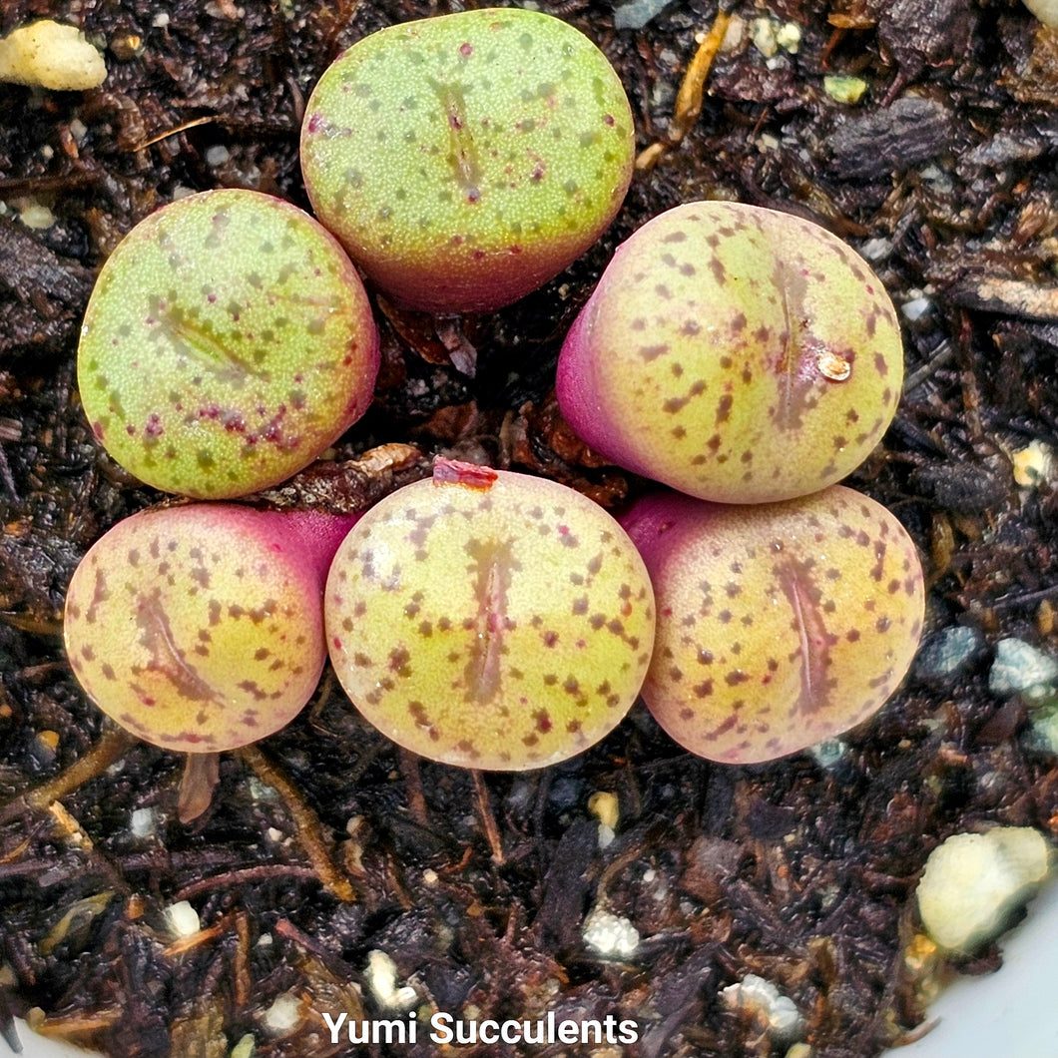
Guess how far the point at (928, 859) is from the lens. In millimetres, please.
approx. 80 millimetres
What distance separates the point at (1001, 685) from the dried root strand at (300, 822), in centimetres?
approx. 3.7 centimetres
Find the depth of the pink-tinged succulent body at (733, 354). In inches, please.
approx. 2.4 inches
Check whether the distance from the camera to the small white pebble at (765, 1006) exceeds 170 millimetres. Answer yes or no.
no
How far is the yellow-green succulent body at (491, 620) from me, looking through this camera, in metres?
approx. 0.061 metres
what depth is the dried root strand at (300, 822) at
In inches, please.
approx. 3.1 inches
